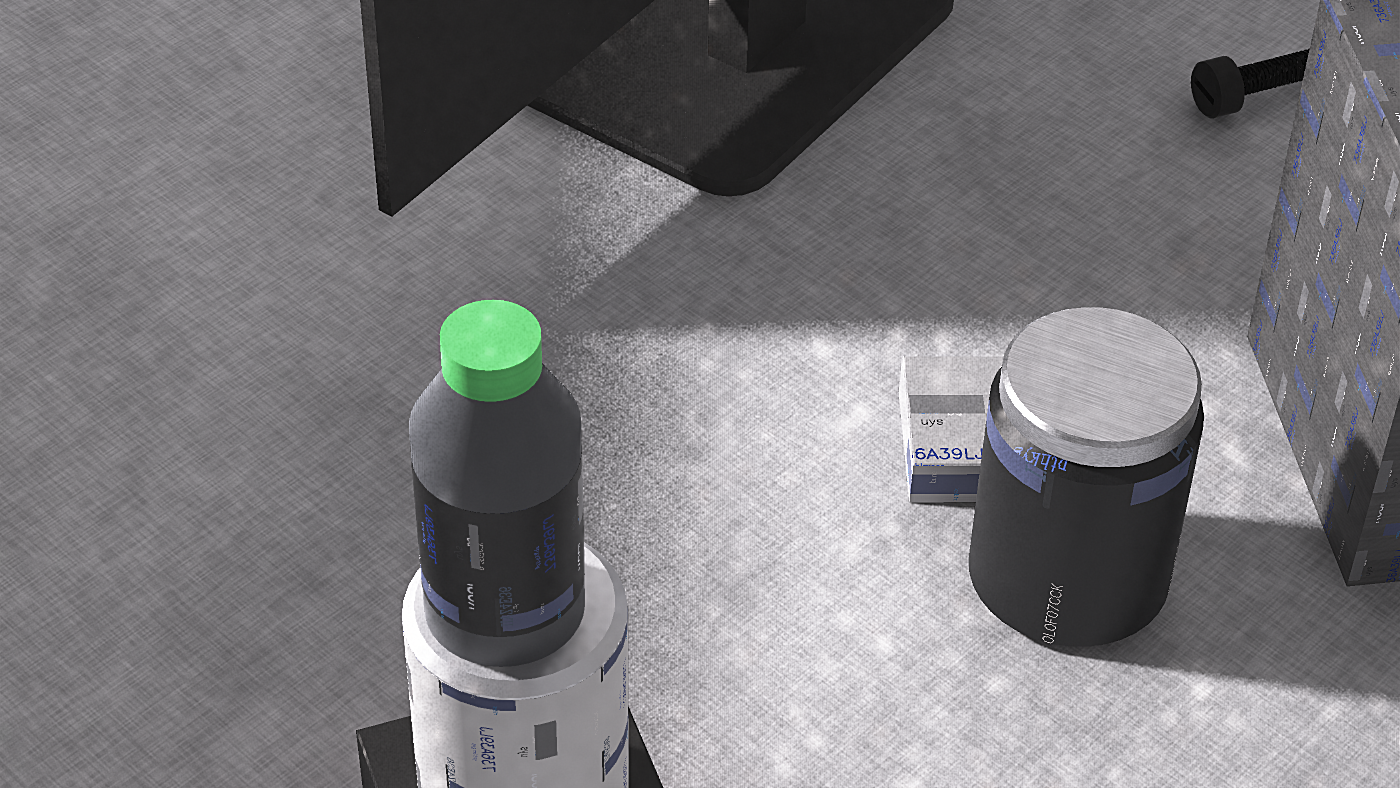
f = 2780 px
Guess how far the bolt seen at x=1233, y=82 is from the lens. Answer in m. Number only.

1.44

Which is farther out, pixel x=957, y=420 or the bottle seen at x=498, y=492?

pixel x=957, y=420

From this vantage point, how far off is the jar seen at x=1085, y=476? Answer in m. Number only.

1.13

